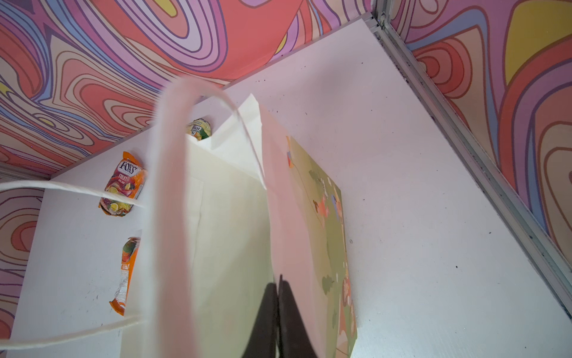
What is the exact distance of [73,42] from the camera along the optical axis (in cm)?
43.3

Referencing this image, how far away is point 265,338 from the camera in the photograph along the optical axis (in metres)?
0.06

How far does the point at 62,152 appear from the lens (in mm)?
666

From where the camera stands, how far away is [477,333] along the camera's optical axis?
0.26 m

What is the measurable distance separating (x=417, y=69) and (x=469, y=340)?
47.3 cm

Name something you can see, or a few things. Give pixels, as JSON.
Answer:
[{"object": "white paper bag", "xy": [229, 232]}]

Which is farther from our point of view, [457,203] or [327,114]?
[327,114]

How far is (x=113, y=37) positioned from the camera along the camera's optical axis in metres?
0.44

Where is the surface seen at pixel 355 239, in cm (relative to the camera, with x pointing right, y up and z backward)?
(13.8, -9.9, -34.1)

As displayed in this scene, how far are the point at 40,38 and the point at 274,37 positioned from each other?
0.50m

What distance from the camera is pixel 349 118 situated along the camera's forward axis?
16.38 inches

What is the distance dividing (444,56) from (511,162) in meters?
0.21

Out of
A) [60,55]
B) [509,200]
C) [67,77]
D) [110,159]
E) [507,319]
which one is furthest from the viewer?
[110,159]

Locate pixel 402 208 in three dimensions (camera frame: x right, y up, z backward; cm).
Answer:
(21.3, -4.7, -33.4)

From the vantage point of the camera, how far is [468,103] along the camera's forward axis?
362mm

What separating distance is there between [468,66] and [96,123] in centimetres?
91.0

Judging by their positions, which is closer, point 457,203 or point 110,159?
point 457,203

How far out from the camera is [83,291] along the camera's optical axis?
49.3cm
